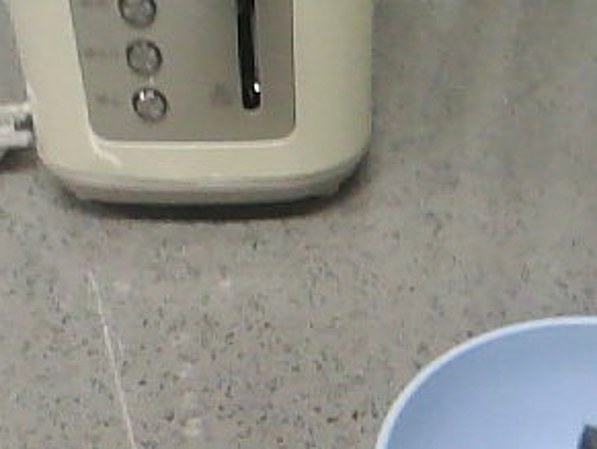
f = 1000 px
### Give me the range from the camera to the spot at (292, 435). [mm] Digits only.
342

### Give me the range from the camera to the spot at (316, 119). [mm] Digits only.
416

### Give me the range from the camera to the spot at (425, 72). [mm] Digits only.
562

